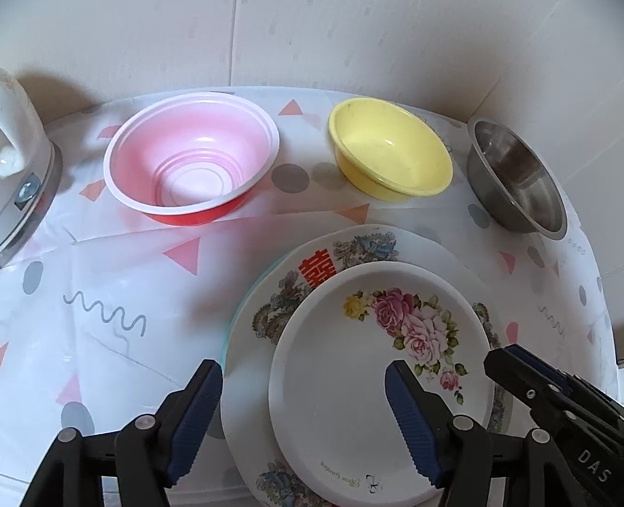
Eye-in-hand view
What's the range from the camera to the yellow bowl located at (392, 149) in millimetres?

Roughly 272 millimeters.

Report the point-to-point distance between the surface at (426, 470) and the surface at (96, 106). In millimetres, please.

Roughly 383 millimeters.

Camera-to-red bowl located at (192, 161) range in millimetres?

Roughly 214 millimeters.

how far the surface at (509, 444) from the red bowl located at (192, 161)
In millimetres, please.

Roughly 260 millimeters.

